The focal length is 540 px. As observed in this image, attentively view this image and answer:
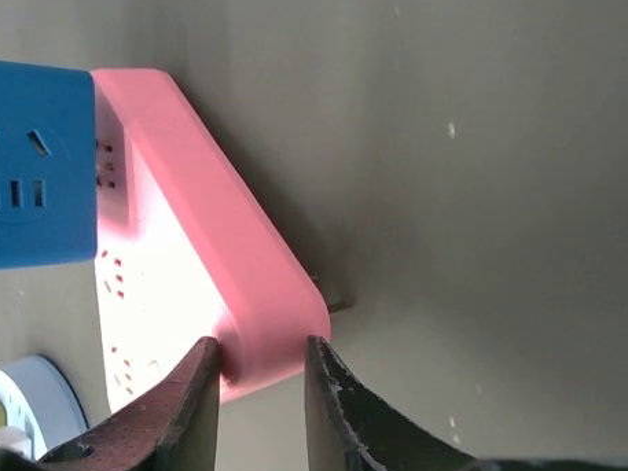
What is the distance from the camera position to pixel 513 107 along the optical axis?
0.442ft

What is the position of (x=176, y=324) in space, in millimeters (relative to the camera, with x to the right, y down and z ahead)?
(-43, 28, 166)

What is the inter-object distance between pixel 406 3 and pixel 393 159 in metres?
0.041

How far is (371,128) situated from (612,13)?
6.3 cm

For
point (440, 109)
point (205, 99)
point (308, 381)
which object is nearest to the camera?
point (308, 381)

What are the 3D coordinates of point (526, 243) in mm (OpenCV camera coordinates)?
(53, 2, 138)

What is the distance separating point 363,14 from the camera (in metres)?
0.156

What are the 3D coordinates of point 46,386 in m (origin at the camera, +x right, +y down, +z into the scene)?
(-0.167, 0.094, 0.319)

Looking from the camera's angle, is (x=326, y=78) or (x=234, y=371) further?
(x=326, y=78)

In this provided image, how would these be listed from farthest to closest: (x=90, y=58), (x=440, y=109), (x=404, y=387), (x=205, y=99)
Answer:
(x=90, y=58), (x=205, y=99), (x=404, y=387), (x=440, y=109)

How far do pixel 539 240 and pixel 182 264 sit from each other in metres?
0.097

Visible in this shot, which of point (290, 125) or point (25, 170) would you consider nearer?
point (25, 170)

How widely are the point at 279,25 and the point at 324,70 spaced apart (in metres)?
0.023

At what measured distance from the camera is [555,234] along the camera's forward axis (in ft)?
0.436

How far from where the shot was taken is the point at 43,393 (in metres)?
0.315

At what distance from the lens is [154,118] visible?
0.181 metres

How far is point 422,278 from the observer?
6.19 inches

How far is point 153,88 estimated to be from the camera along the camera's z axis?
7.56 inches

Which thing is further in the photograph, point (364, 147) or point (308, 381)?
point (364, 147)

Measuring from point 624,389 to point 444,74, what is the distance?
0.088 meters

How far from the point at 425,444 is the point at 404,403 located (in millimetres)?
92

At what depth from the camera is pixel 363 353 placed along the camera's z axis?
0.574 ft

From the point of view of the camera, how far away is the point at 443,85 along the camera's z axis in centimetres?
14.5
